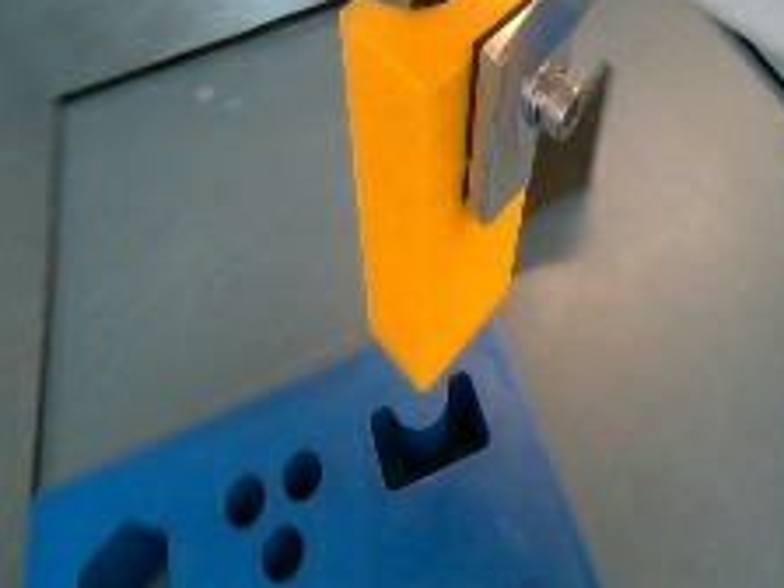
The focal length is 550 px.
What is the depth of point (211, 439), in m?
0.259
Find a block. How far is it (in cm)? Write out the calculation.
Position in the image: (369, 540)
Edge pixels: (33, 518), (568, 518)
Apparent size = 568 − 33 = 535 px
True size ≈ 24.0 cm
Distance = focal length × true size ÷ apparent size = 550 × 24.0 ÷ 535 = 24.7 cm
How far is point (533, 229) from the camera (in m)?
0.368
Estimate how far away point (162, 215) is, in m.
0.392
